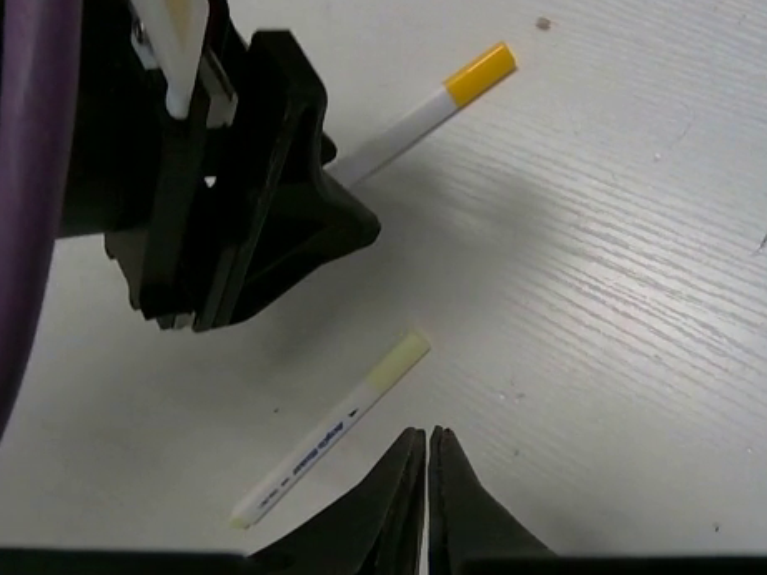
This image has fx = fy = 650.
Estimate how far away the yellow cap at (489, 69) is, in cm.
26.7
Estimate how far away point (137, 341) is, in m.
0.322
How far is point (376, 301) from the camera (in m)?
0.288
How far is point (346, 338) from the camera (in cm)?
29.1
